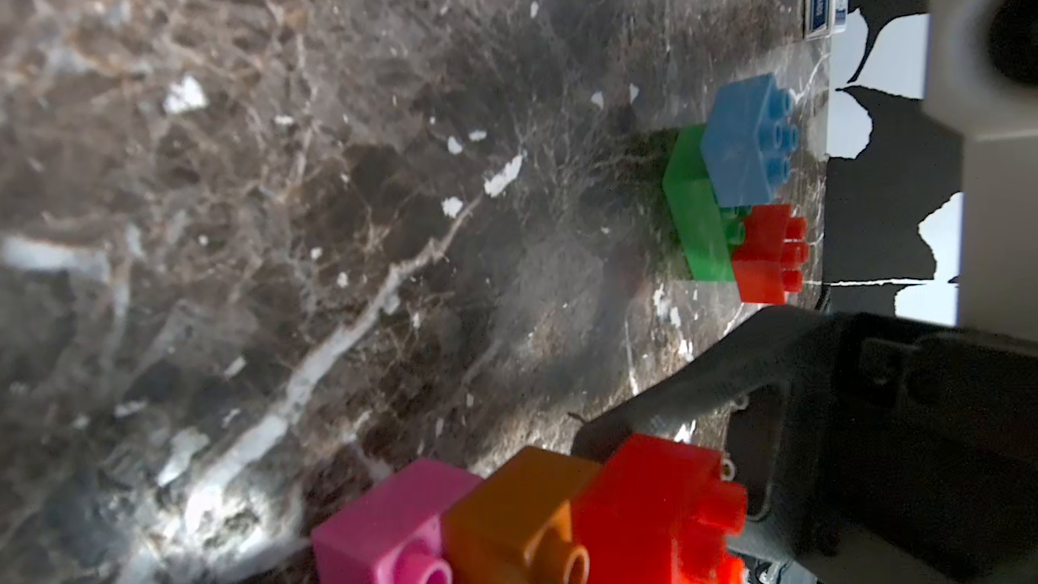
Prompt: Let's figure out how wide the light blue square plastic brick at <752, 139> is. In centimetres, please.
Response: Around 3.9 cm.

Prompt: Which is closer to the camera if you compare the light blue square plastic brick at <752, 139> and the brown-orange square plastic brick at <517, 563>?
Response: The brown-orange square plastic brick.

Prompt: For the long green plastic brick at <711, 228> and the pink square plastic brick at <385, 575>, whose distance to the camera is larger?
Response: The long green plastic brick.

